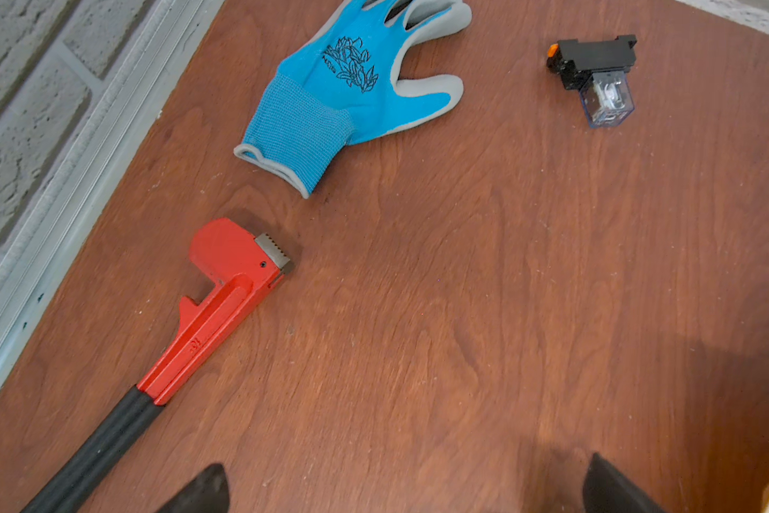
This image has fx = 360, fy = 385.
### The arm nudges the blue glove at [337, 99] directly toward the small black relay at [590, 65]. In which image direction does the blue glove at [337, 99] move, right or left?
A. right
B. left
A. right

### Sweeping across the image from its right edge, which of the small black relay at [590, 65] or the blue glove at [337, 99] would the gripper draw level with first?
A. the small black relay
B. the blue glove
A. the small black relay

